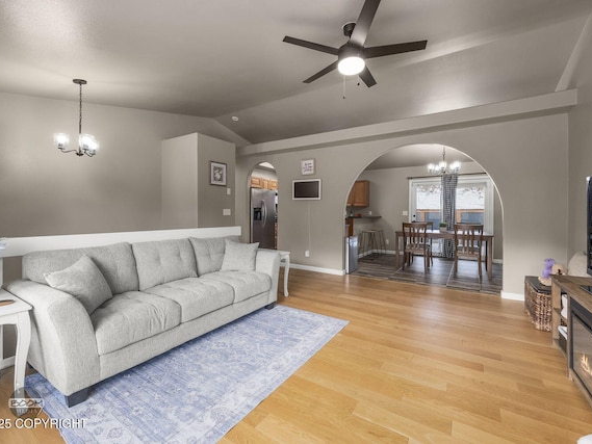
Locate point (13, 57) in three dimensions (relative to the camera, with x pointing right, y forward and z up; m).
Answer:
(-2.86, 2.71, 1.66)

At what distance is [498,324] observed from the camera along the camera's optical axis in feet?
8.39

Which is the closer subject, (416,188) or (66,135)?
(66,135)

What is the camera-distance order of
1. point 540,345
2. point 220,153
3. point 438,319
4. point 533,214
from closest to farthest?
point 540,345 < point 438,319 < point 533,214 < point 220,153

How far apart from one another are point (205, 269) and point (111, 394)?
140cm

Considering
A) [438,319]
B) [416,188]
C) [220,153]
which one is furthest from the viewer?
[416,188]

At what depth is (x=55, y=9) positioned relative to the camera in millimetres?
2134

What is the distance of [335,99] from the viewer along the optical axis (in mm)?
4193

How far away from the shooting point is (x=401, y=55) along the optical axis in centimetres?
299

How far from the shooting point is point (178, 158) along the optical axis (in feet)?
15.7

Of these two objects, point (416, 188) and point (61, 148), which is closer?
point (61, 148)

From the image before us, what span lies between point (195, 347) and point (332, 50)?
2.78 m

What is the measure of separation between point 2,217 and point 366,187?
271 inches

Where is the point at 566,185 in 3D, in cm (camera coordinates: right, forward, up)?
(326, 299, 44)

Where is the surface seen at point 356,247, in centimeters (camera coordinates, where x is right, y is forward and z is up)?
(122, 514, -52)

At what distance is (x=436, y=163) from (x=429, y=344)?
527 cm

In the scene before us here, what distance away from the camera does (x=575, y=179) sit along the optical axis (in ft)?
8.98

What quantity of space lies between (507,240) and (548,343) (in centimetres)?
154

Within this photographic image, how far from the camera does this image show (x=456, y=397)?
1564mm

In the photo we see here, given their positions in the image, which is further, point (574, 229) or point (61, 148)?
point (61, 148)

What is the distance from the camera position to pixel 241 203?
20.3 ft

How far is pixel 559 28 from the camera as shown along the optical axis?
247cm

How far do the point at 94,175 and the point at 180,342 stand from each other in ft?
12.0
